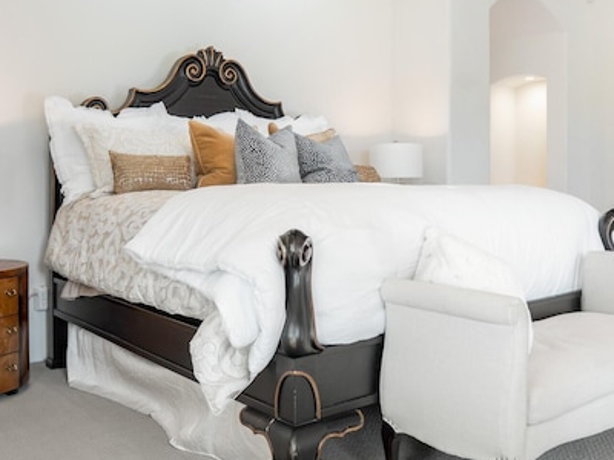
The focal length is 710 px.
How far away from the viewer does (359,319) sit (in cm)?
207

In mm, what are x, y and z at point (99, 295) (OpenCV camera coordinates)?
(-888, 277, 3069)

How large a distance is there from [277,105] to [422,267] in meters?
2.56

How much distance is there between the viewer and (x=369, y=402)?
213 centimetres

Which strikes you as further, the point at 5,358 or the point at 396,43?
the point at 396,43

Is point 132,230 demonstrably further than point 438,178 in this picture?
No

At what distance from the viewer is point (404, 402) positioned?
2.05 meters

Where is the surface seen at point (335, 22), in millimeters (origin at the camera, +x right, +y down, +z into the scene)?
(202, -1477, 4957)

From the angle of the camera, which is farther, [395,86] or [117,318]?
[395,86]

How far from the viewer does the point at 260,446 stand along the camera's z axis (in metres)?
2.23

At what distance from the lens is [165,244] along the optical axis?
2370 millimetres

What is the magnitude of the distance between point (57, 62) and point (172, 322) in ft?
6.32

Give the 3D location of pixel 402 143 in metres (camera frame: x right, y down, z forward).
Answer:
(0.68, -0.61, 4.95)

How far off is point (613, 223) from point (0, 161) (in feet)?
9.60

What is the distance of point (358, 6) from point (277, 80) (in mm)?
956

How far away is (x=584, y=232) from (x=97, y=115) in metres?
2.43

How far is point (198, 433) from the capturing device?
97.0 inches

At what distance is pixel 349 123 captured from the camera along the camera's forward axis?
5091mm

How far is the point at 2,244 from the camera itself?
3.58m

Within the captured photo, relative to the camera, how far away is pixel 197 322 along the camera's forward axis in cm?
236

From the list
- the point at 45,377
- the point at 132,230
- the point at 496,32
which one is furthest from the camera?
the point at 496,32

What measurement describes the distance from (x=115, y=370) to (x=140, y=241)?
86 cm

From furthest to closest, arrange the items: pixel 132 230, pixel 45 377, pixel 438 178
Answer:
pixel 438 178, pixel 45 377, pixel 132 230
